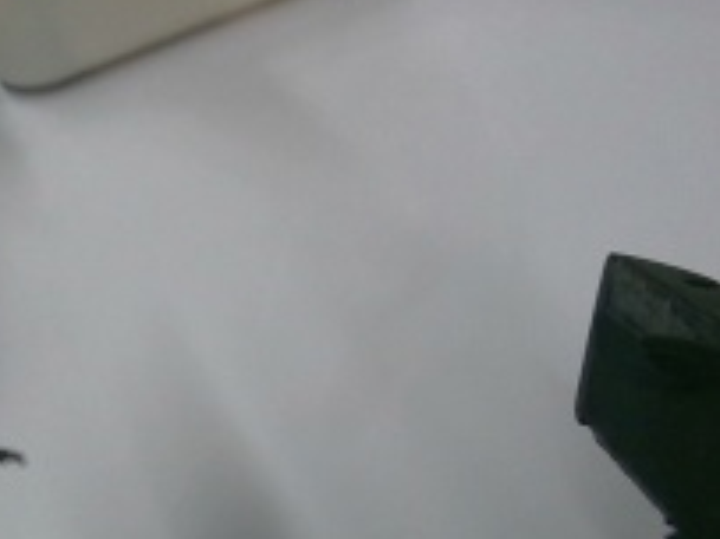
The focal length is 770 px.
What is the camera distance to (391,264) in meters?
0.212

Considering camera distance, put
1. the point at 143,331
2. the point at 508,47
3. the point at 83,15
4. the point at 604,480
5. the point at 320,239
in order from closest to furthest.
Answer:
the point at 604,480, the point at 143,331, the point at 320,239, the point at 83,15, the point at 508,47

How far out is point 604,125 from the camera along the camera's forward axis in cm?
24.9

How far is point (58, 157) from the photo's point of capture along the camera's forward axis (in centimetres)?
23.9

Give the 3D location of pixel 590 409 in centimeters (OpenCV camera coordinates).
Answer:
(2.8, 1.7, 10.2)

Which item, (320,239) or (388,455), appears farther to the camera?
(320,239)

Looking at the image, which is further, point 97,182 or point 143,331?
point 97,182

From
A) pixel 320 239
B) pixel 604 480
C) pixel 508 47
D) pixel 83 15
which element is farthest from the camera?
pixel 508 47

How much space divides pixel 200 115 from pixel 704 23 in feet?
0.562

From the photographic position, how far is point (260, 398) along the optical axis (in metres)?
0.184

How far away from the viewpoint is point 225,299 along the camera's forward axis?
0.666ft

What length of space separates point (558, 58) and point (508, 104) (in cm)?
3.0

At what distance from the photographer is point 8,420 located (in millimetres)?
178

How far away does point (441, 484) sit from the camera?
17.2 centimetres

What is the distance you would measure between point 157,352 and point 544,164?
124 mm

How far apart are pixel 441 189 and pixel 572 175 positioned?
0.037 meters

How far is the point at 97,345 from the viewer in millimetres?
193

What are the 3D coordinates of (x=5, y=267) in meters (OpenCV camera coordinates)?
(-0.102, 0.000, 0.210)

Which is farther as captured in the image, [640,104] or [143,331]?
[640,104]

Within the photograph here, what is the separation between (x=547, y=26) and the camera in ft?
0.928

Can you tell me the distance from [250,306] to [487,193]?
77 mm

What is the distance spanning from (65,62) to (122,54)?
0.022 metres

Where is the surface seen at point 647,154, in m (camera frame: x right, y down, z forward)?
(0.080, -0.033, 0.240)
